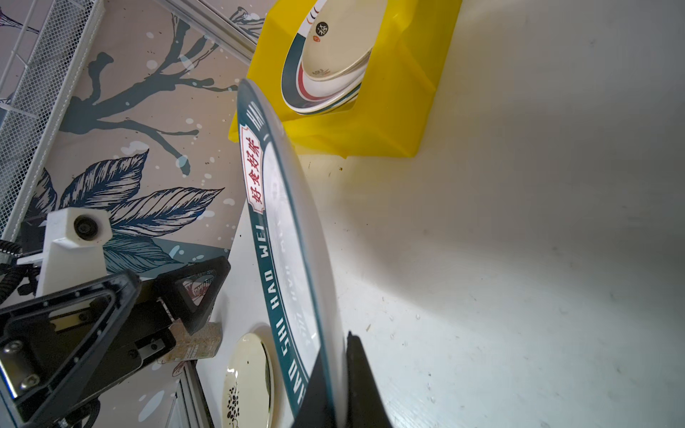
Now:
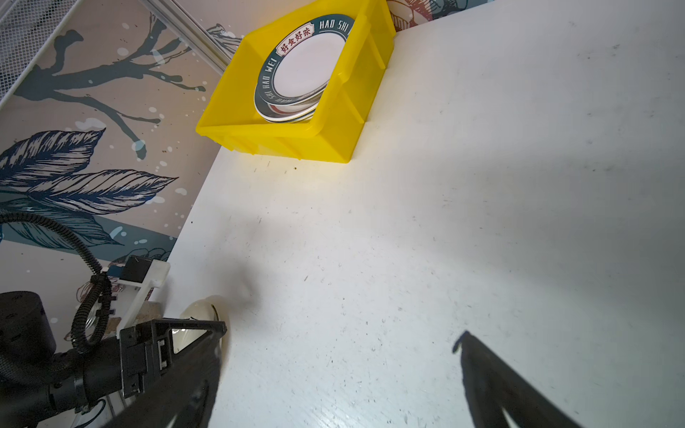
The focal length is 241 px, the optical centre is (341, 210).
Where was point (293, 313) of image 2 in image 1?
hidden
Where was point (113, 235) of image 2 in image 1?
[173, 255]
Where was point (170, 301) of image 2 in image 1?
[227, 323]
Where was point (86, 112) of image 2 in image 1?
[128, 136]
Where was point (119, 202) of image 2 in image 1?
[173, 221]
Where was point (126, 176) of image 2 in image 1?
[175, 194]
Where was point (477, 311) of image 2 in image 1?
out of view
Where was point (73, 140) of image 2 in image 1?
[122, 167]
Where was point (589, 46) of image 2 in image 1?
out of view
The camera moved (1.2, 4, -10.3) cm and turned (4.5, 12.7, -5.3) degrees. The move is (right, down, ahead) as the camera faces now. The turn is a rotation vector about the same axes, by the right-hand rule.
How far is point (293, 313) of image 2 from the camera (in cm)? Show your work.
Match in image 1: hidden, so can't triangulate
Estimated depth ≈ 32.5 cm
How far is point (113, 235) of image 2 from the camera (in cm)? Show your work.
Match in image 1: (173, 255)
Lens distortion: small
Without the rotation = (173, 255) rotated by (-4.5, -12.7, 5.3) degrees = (67, 265)
Disparity in x = 67 - 113 = -46 px
Pixels from centre = 67 - 341 = -274 px
Depth = (focal length * move right - pixels from centre * move ahead) / disparity = (241 * 1.2 - (-274) * (-10.3)) / (-46) = (289.2 - 2822.2) / (-46) = -2533 / (-46) = 55.1 cm
